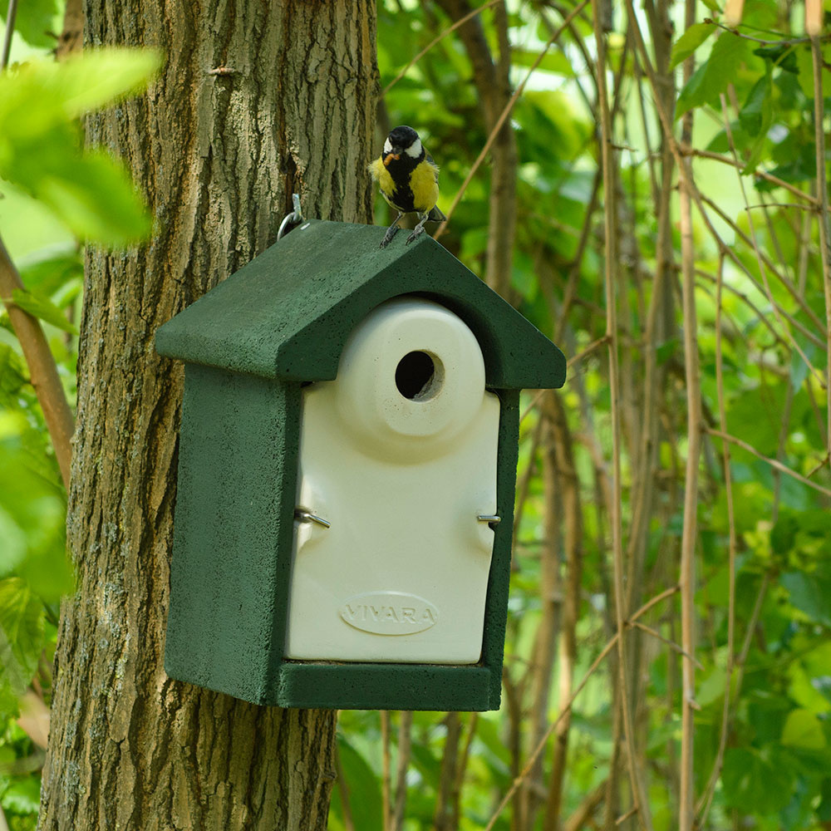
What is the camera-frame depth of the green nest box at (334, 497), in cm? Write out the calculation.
Edge pixels: (359, 223), (359, 709)
True size parallel to the image plane ≈ 27.2 cm
Apparent size = 709 - 223 = 486 px
Focal length ≈ 7750 px
Depth = focal length * true size / apparent size = 7750 * 27.2 / 486 = 433.7 cm
